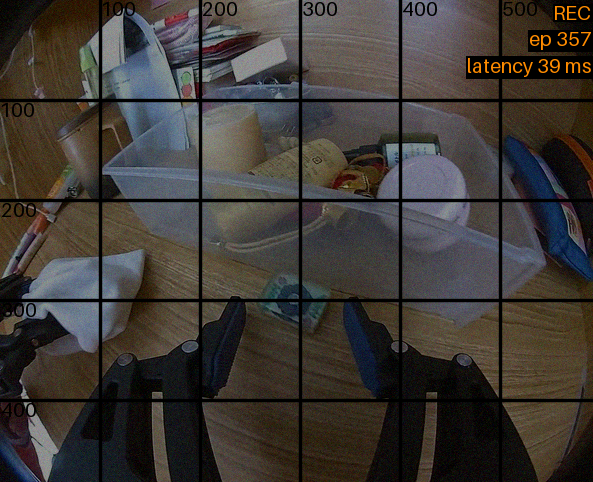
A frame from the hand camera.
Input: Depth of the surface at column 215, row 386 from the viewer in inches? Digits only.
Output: 2.4
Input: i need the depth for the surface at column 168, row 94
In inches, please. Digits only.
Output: 7.9
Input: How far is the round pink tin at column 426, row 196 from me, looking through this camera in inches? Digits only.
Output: 4.4
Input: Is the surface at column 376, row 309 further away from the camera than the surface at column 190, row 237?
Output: No
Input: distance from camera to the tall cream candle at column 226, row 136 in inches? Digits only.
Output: 5.6
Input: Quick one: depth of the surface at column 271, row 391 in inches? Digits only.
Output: 4.0
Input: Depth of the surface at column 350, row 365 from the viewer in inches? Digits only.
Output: 4.3
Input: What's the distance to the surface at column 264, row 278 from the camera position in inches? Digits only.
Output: 5.6
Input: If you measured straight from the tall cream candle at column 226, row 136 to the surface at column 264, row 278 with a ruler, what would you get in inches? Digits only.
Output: 4.0
